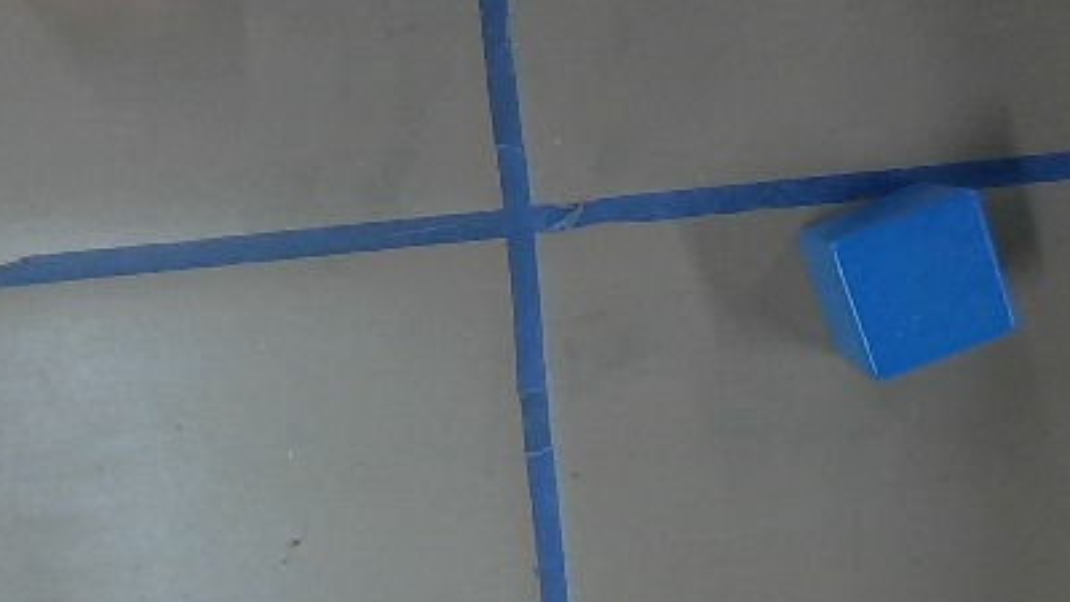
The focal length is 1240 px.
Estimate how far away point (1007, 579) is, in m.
0.469
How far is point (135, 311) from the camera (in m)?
0.439
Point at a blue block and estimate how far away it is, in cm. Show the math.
Position in the image: (908, 282)
Edges: (821, 311), (992, 248)
Size in pixels = sqrt((992 - 821)**2 + (311 - 248)**2) = 182 px
Real size ~ 6.0 cm
Depth = focal length * real size / size in pixels = 1240 * 6.0 / 182 = 40.9 cm
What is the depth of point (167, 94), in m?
0.424
